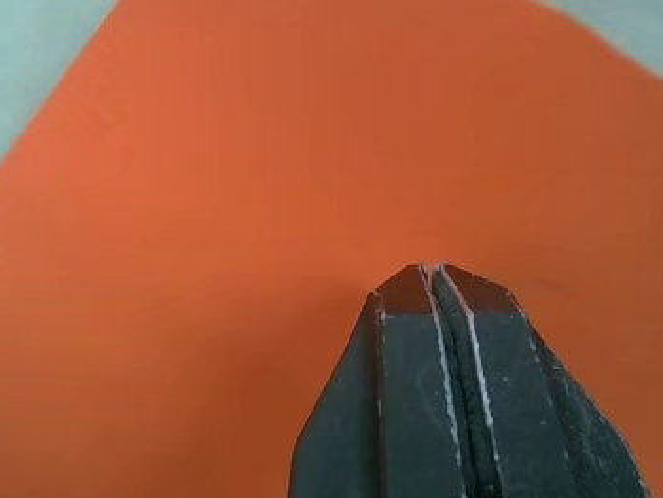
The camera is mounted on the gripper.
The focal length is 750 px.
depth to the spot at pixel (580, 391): 6.8 cm
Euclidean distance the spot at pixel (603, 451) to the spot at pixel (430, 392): 1.5 cm
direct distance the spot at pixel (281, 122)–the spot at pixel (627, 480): 6.9 cm
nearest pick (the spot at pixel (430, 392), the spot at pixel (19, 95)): The spot at pixel (430, 392)
